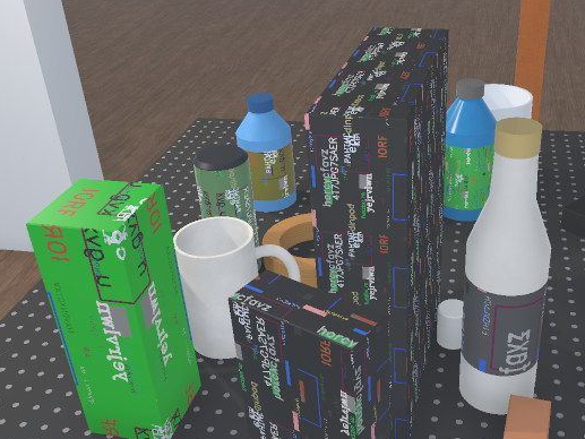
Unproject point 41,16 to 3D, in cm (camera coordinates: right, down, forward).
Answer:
(-59.9, -48.6, 177.1)

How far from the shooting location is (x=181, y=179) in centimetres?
96.5

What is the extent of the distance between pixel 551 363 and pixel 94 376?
371 mm

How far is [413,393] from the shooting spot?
0.543 m

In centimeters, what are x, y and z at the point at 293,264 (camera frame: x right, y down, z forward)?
(0.1, 3.9, 62.9)

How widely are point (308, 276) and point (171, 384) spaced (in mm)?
205

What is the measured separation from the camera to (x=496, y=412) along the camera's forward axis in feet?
1.815

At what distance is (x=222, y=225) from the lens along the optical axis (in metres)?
0.649

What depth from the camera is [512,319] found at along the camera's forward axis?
0.507 m

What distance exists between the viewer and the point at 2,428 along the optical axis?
592mm

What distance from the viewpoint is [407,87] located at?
446 mm

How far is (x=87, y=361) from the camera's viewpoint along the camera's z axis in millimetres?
535

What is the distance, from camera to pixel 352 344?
1.253 ft

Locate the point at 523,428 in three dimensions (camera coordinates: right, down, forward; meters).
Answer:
(0.167, 0.151, 0.509)

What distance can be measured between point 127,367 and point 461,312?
0.278 metres
